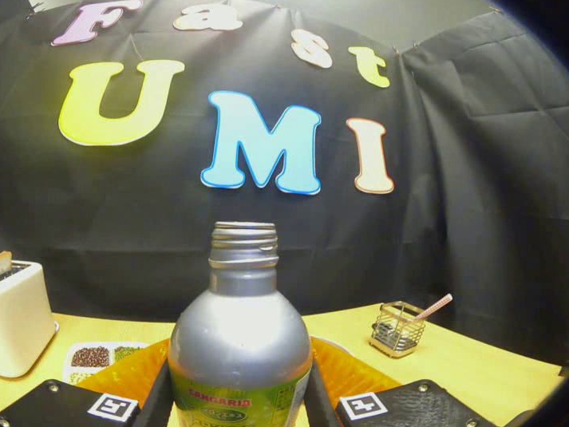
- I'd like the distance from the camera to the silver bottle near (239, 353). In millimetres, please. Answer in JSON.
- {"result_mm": 78}
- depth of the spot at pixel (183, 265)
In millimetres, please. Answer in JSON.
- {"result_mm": 516}
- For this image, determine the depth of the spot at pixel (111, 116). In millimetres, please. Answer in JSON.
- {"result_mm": 454}
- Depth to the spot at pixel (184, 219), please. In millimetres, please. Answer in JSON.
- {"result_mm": 524}
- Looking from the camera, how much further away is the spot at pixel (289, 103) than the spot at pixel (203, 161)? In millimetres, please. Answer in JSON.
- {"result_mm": 117}
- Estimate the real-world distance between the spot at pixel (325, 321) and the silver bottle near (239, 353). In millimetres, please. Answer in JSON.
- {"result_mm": 539}
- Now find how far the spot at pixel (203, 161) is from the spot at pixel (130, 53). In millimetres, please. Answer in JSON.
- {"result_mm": 427}
